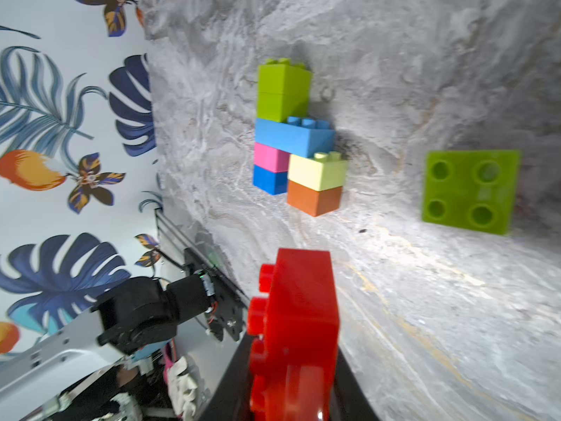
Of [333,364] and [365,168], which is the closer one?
[333,364]

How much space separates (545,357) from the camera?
113 millimetres

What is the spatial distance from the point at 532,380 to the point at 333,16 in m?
0.24

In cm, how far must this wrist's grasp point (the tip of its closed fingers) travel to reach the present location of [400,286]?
10.5

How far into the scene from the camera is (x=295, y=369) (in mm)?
68

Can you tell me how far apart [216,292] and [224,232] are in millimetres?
101

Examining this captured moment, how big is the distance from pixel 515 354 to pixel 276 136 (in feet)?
0.63

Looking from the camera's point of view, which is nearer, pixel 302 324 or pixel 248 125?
pixel 302 324

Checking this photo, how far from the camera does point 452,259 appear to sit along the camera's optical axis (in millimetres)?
136

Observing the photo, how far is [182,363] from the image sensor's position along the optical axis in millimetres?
660

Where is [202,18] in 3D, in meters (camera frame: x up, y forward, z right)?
(0.222, 0.292, -0.096)

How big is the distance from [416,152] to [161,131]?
48.1 centimetres

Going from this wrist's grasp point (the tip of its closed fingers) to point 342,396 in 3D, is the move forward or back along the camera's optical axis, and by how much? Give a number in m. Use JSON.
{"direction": "back", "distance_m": 0.034}

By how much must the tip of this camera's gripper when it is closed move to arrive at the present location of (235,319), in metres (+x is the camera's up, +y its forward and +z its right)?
(-0.098, 0.253, -0.069)

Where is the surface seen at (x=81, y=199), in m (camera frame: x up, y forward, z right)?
(0.022, 0.520, -0.424)

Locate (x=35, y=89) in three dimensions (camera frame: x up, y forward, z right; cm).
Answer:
(20.2, 43.7, -43.9)

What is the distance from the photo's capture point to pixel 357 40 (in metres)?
0.15

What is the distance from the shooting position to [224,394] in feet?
0.21

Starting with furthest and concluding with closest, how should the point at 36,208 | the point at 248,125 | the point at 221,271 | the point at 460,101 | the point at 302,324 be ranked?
the point at 36,208 → the point at 221,271 → the point at 248,125 → the point at 460,101 → the point at 302,324

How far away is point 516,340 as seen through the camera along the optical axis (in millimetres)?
121

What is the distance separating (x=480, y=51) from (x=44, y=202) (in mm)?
682

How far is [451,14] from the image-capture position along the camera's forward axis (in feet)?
0.38

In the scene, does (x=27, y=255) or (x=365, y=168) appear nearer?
(x=365, y=168)

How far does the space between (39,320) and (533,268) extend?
793 mm

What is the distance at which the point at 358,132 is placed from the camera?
0.546 feet

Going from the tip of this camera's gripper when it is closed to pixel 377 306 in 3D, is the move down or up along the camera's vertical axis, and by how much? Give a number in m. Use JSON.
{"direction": "down", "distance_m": 0.020}

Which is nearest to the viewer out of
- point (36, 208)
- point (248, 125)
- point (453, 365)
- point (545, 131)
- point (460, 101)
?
point (545, 131)
